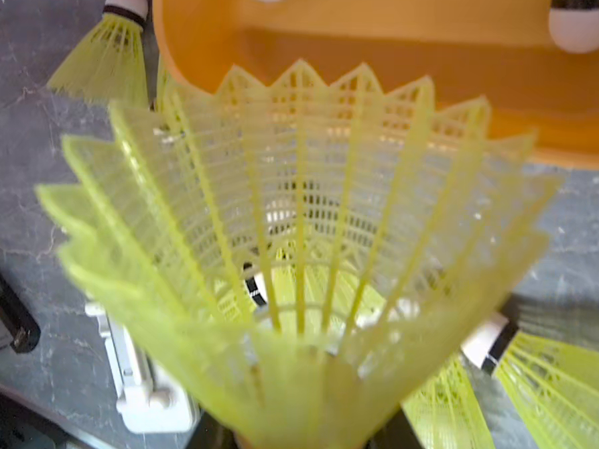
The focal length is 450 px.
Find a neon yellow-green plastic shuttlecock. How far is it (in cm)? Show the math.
Position in the image: (100, 73)
Opposite edges: (96, 102), (106, 0)
Size in the image = √((106 − 96)² + (102 − 0)²) = 102 px
Real size ≈ 6.4 cm
Depth = focal length × real size ÷ size in the image = 450 × 6.4 ÷ 102 = 28.2 cm
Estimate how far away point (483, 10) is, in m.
0.226
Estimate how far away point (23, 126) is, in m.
0.372
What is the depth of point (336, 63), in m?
0.258
